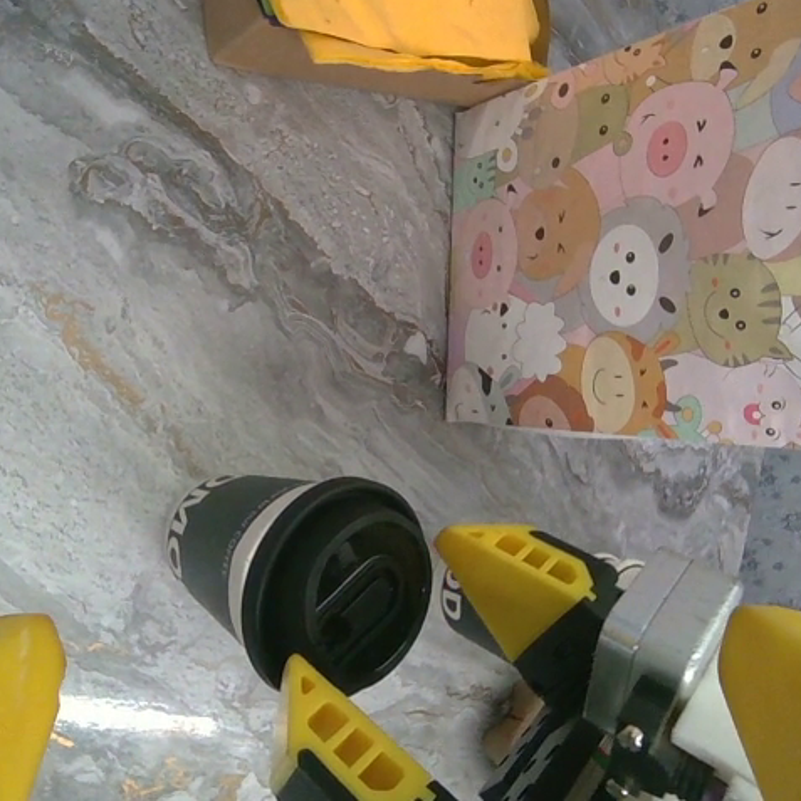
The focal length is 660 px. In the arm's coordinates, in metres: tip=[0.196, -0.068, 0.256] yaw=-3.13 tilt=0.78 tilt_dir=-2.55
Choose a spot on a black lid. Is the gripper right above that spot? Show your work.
Black lid: pixel (348, 581)
Where the gripper would land: (23, 459)
Offset right in the image ≈ 0.086 m
Offset up in the image ≈ -0.040 m
Image right, in the arm's axes = (cos(yaw), sin(yaw)) = (cos(-3.13), sin(-3.13)) = (-1.000, -0.012)
Image up, in the arm's axes = (-sin(yaw), cos(yaw)) = (0.012, -1.000)
Move = offset right · image right + offset up · image up = 0.086 · (-1.000, -0.012) + (-0.040) · (0.012, -1.000) = (-0.086, 0.039) m
Target = tip + move = (0.196, -0.068) + (-0.086, 0.039) = (0.110, -0.029) m
Length of the move = √((-0.086)² + 0.039²) = 0.094 m
Lined up (within 0.02 m)? 0.094 ≥ 0.02, so no
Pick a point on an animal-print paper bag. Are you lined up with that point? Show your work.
Animal-print paper bag: pixel (680, 220)
Where the gripper would land: (23, 459)
Offset right in the image ≈ 0.251 m
Offset up in the image ≈ 0.109 m
Image right, in the arm's axes = (cos(yaw), sin(yaw)) = (cos(-3.13), sin(-3.13)) = (-1.000, -0.012)
Image up, in the arm's axes = (-sin(yaw), cos(yaw)) = (0.012, -1.000)
Move = offset right · image right + offset up · image up = 0.251 · (-1.000, -0.012) + 0.109 · (0.012, -1.000) = (-0.250, -0.112) m
Target = tip + move = (0.196, -0.068) + (-0.250, -0.112) = (-0.054, -0.180) m
Length of the move = √((-0.250)² + (-0.112)²) = 0.274 m
Lined up (within 0.02 m)? 0.274 ≥ 0.02, so no
